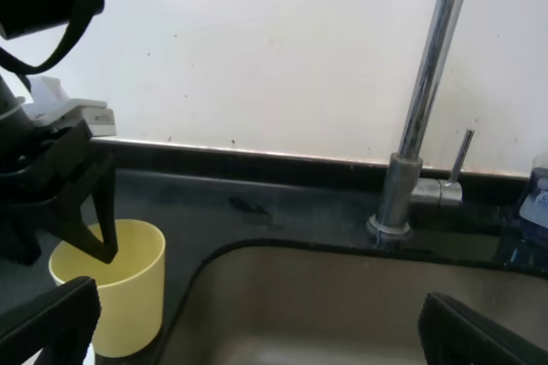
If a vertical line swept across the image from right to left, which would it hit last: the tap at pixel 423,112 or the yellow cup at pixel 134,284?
the yellow cup
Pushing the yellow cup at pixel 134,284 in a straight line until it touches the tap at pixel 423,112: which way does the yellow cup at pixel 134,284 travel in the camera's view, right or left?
right
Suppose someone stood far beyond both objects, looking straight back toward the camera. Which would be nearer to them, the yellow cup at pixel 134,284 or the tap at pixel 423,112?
the tap
